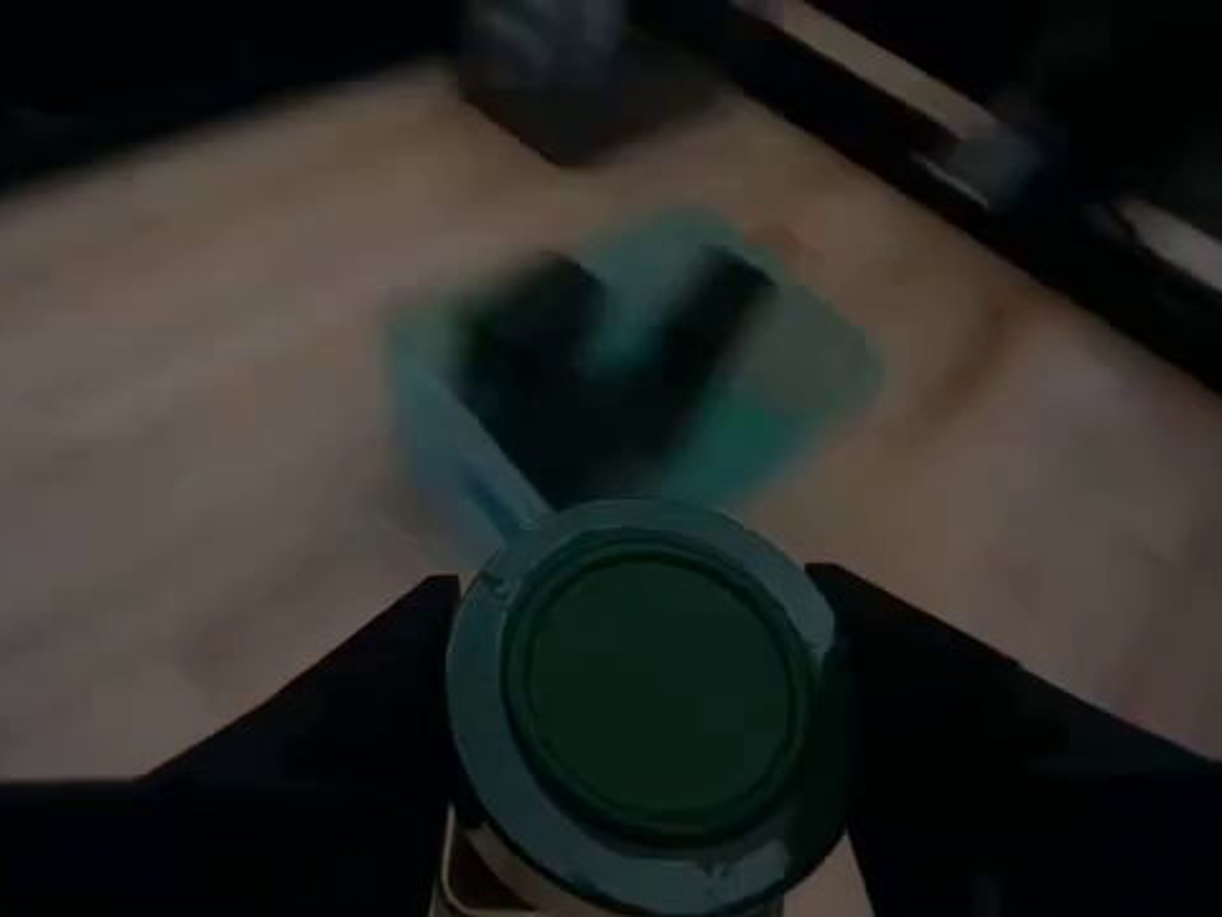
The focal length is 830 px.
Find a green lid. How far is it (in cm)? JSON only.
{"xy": [655, 650], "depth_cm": 9.0}
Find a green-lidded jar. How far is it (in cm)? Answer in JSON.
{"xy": [650, 711], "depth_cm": 8.7}
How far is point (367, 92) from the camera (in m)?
0.52
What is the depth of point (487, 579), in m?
0.09
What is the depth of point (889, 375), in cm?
46.6
